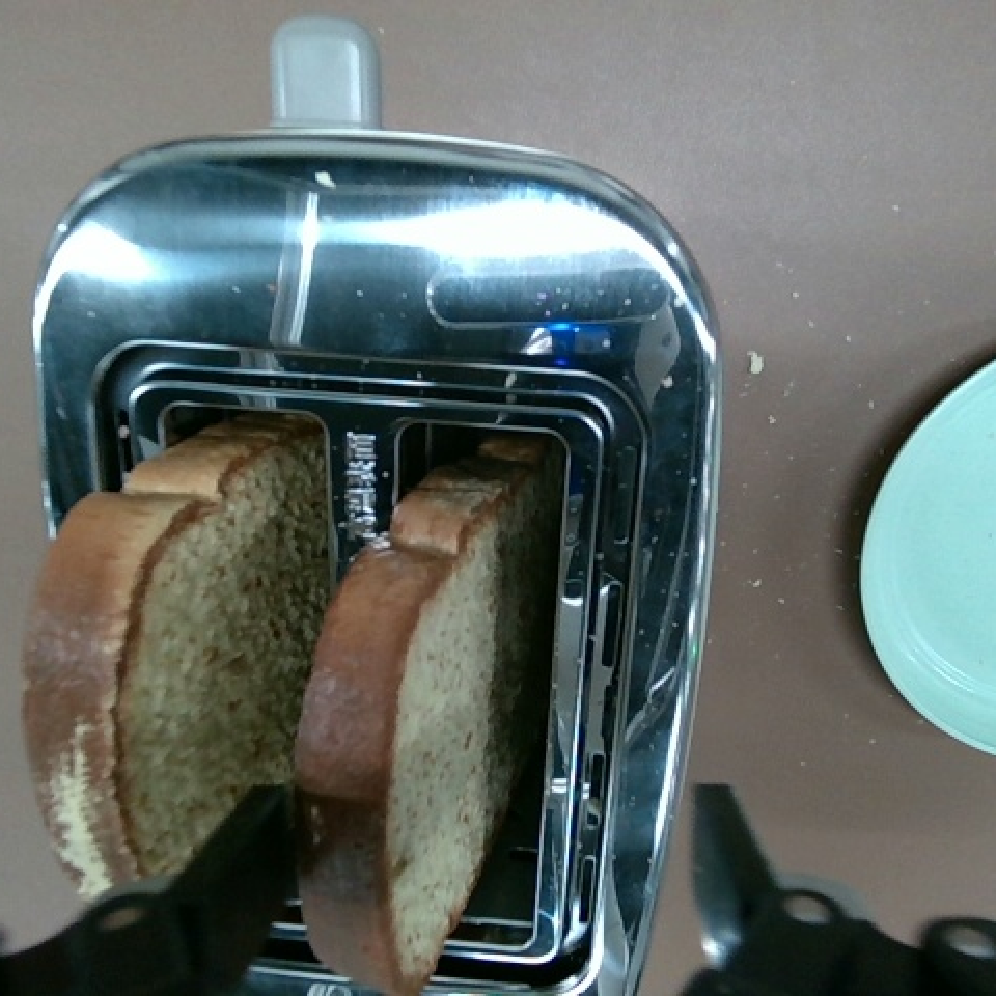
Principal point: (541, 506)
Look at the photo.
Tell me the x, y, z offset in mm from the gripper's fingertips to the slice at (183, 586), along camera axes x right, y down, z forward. -59, -47, -10
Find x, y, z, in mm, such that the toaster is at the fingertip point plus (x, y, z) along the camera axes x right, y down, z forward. -14, -105, -6
